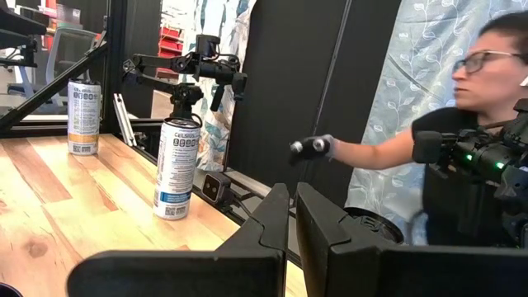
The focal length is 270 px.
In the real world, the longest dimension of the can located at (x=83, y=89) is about 0.16 m.
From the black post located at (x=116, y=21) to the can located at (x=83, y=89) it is 0.21 m.
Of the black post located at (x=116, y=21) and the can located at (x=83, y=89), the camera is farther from the black post.
